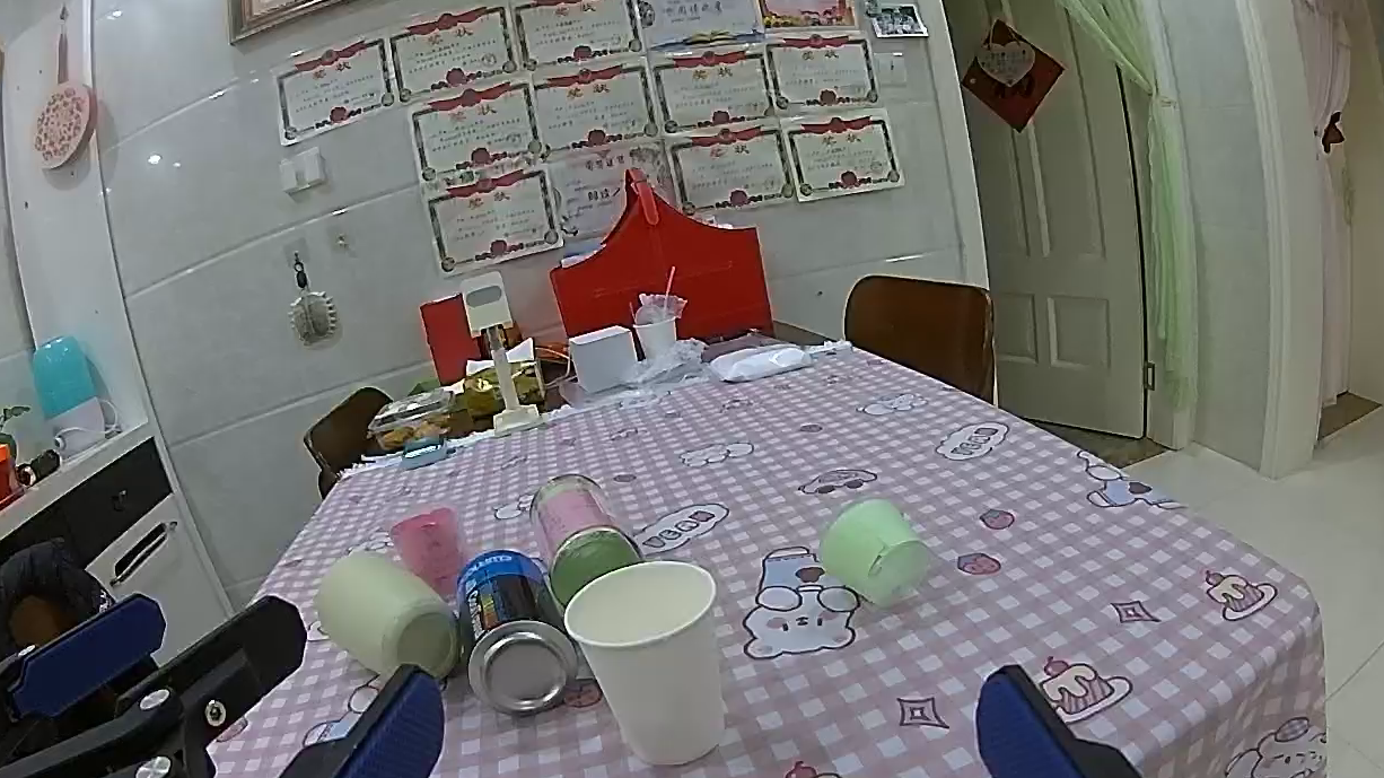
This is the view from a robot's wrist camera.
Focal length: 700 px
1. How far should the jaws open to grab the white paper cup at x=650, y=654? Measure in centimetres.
6.1 centimetres
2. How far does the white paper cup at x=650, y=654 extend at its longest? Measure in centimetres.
10.4 centimetres
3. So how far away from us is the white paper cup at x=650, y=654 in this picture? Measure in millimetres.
301 millimetres
